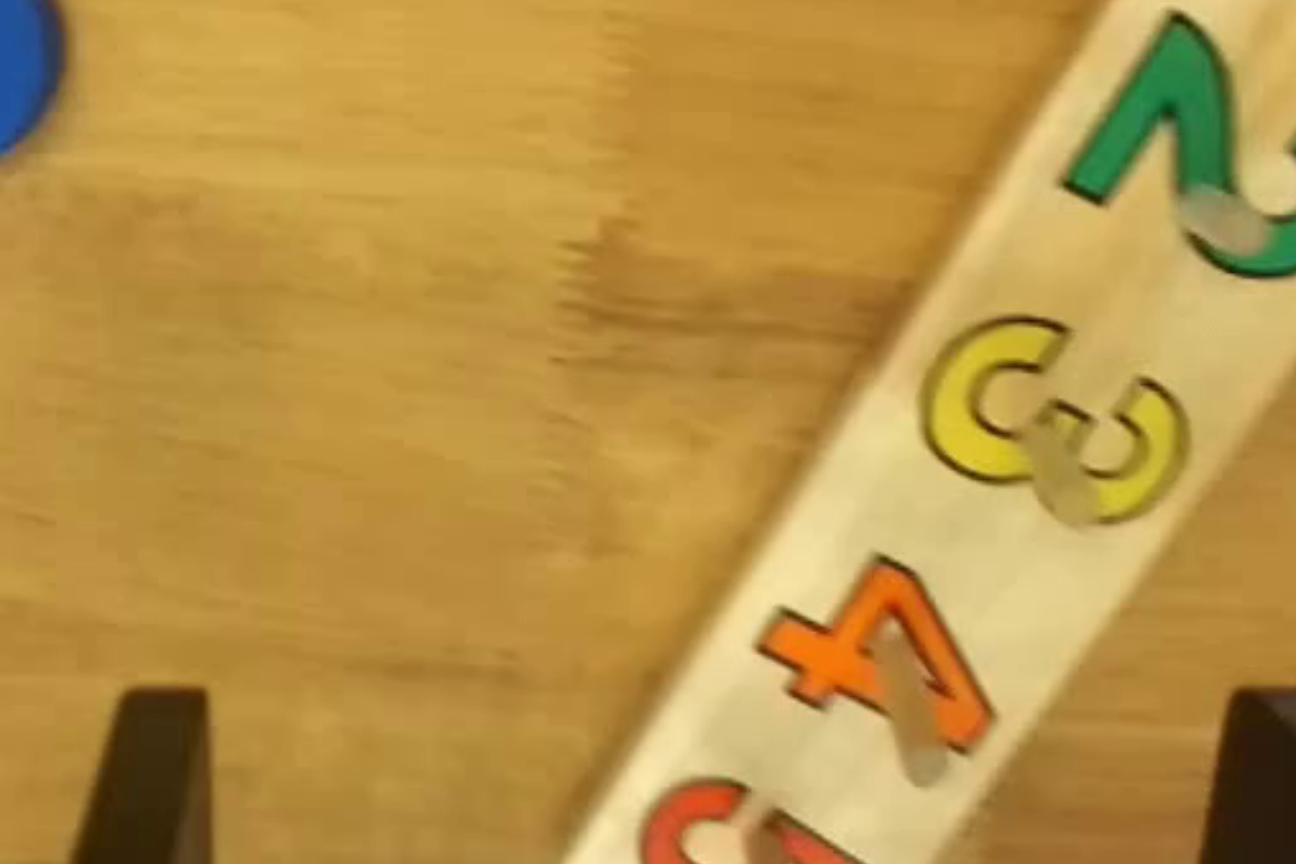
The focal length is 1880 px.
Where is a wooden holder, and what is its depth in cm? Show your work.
Position in the image: (964, 522)
Endpoints: (938, 263), (1235, 453)
Size in the image = √((1235 − 938)² + (453 − 263)²) = 353 px
Physical size ≈ 5.7 cm
Depth = focal length × physical size ÷ size in the image = 1880 × 5.7 ÷ 353 = 30.4 cm
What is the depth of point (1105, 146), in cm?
28.1
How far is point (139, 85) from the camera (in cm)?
30.0
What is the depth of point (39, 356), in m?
0.318
